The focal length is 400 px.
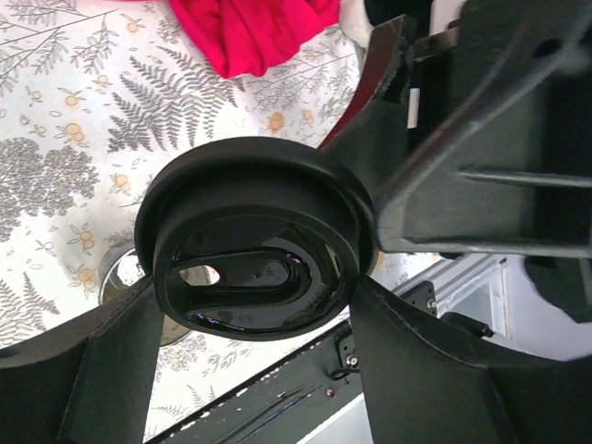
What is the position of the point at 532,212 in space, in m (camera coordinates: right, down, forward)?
(0.078, -0.003, 0.138)

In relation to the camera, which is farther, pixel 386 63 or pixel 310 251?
pixel 386 63

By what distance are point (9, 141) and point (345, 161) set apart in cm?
29.7

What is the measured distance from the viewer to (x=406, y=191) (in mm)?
116

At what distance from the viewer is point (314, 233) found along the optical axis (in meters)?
0.124

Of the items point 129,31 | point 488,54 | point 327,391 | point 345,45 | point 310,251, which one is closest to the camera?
point 327,391

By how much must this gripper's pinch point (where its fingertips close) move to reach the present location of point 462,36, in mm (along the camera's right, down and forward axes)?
(82, -96, 20)

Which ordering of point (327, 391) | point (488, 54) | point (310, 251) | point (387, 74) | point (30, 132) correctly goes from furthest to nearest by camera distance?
1. point (30, 132)
2. point (387, 74)
3. point (488, 54)
4. point (310, 251)
5. point (327, 391)

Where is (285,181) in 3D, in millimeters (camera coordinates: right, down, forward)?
(-3, -12, 120)

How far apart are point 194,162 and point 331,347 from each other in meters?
0.066

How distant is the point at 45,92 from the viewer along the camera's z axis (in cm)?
32.0

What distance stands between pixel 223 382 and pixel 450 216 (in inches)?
15.91

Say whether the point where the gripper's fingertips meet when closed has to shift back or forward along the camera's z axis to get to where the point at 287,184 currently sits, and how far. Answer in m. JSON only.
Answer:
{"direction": "back", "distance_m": 0.029}

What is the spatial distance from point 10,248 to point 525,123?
1.217 feet

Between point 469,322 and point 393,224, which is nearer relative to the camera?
point 393,224

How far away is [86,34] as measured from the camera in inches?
13.09

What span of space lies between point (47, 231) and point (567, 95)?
36.9 cm

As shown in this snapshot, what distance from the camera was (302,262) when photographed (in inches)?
5.11

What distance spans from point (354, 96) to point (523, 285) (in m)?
0.727

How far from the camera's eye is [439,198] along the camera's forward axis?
0.121 meters

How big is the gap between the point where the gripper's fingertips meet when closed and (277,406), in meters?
0.417

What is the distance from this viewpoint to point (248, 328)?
0.495 ft

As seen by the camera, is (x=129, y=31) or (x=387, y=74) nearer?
(x=387, y=74)

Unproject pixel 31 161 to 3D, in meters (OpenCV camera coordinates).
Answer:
(-0.224, -0.051, 0.320)

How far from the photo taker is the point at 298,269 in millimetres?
131

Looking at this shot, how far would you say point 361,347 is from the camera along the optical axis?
0.079 m

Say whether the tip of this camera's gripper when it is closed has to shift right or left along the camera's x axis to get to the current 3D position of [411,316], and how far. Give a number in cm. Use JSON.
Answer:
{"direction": "right", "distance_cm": 4.0}
